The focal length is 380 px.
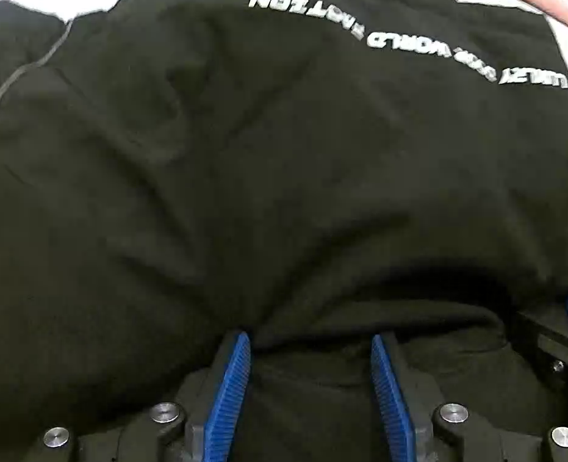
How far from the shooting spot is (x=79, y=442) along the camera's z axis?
6.4cm

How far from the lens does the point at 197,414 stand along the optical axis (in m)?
0.071

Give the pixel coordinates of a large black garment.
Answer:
(291,131)

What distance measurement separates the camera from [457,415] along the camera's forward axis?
64mm

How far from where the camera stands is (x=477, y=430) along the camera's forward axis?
0.059m

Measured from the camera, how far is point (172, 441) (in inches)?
2.62
